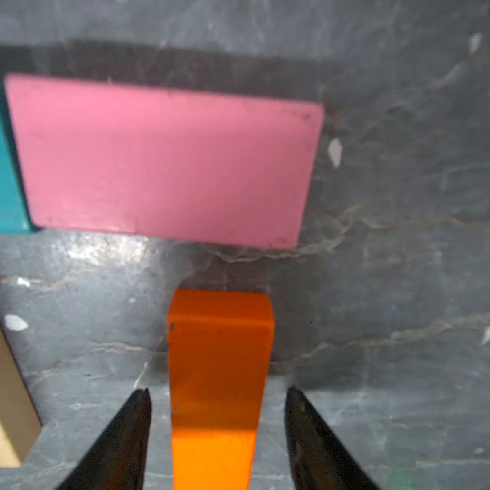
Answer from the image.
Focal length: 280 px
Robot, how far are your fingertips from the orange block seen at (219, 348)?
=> 3.0 centimetres.
